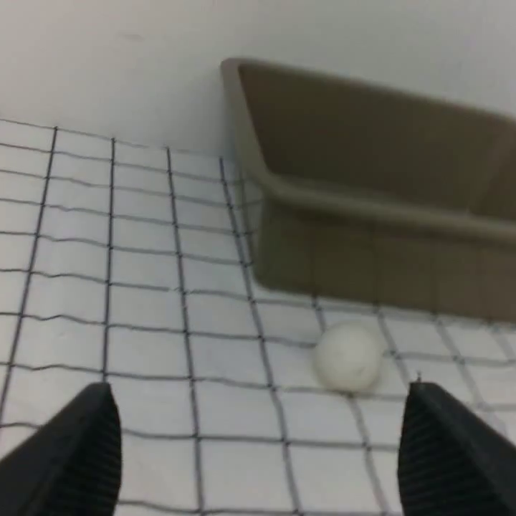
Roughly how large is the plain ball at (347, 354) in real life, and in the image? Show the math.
Real span ≈ 4.1 cm
Edges: (340, 390), (355, 322)
Apparent span = √((355 - 340)² + (390 - 322)²) = 70 px
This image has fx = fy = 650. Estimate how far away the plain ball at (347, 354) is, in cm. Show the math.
Distance = focal length × real span / apparent span = 650 × 4.1 / 70 = 38.1 cm
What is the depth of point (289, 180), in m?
0.59
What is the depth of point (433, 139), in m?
0.60
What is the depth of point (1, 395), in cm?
31.5
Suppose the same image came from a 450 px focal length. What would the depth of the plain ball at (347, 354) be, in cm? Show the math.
Distance = focal length × real span / apparent span = 450 × 4.1 / 70 = 26.4 cm
